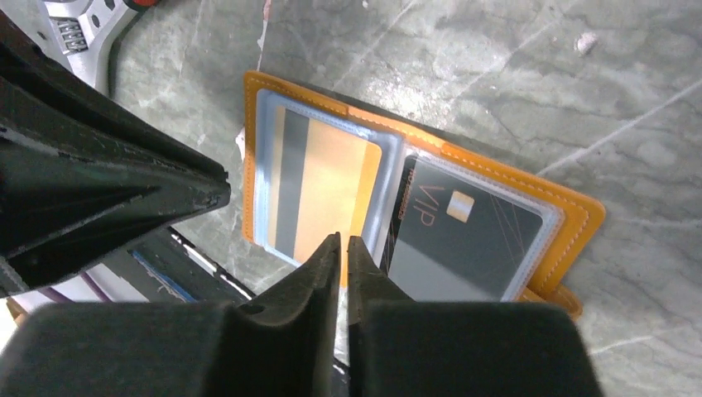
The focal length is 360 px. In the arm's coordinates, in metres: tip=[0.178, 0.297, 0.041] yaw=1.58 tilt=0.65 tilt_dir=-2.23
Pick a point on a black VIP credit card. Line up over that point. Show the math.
Black VIP credit card: pixel (461, 233)
Spot straight below the gripper: (367, 219)
Gap right in the picture ≈ 0.042 m
Gap up in the picture ≈ 0.007 m, after correcting for the viewing angle (in raw pixels, the point is below the landing spot)
Picture right, in the arm's axes = (cos(yaw), sin(yaw)) = (cos(1.58), sin(1.58)) = (-0.009, 1.000)
Picture up, in the arm's axes = (-sin(yaw), cos(yaw)) = (-1.000, -0.009)
Move = gap right × picture right + gap up × picture up = 0.042 × (-0.009, 1.000) + 0.007 × (-1.000, -0.009) = (-0.007, 0.042) m
Goal = tip + move = (0.178, 0.297) + (-0.007, 0.042) = (0.171, 0.339) m
Length of the move = √((-0.007)² + 0.042²) = 0.043 m
Lined up before the move (within 0.02 m)? 0.043 ≥ 0.02, so no
